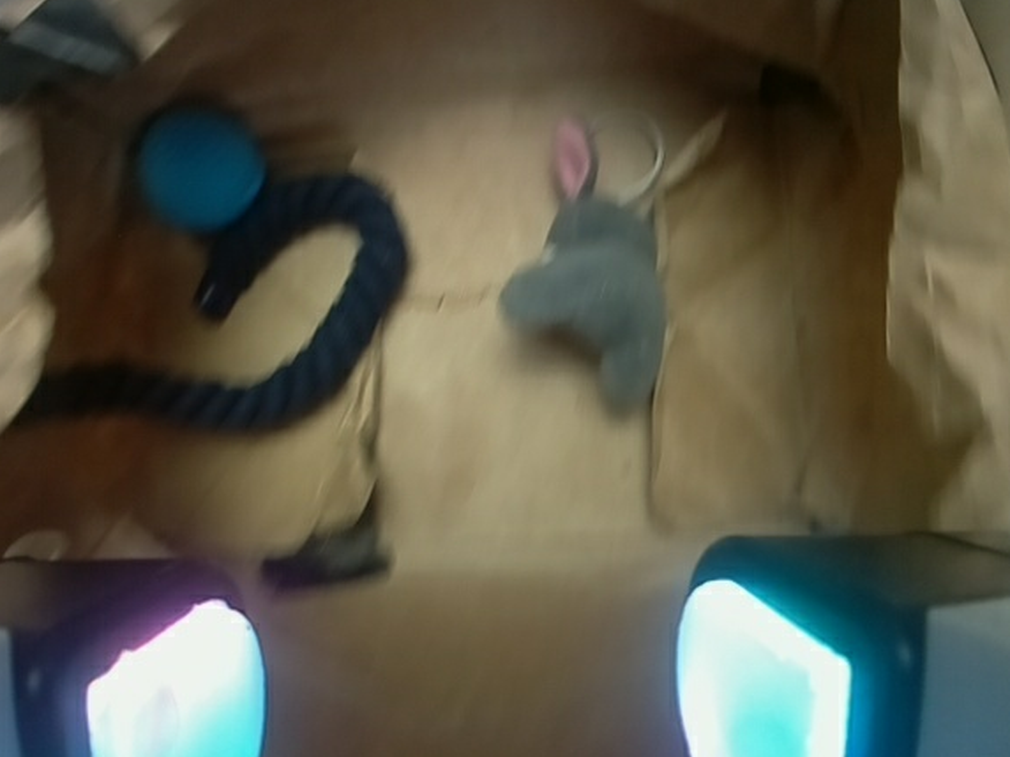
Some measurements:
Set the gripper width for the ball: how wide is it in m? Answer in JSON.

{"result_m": 0.042}

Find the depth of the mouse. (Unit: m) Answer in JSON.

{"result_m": 0.172}

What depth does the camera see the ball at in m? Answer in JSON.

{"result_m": 0.193}

